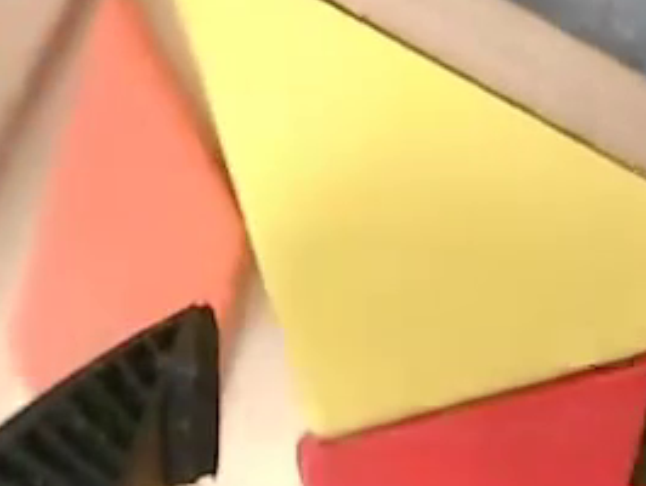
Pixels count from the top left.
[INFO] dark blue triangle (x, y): Not in this picture
[INFO] depth to the spot at pixel (x=304, y=380): 14 cm
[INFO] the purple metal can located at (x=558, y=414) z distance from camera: No purple metal can in this image
[INFO] closest to lens, the spot at pixel (x=588, y=358) or the spot at pixel (x=154, y=387): The spot at pixel (x=154, y=387)
[INFO] yellow triangle (x, y): (x=455, y=222)
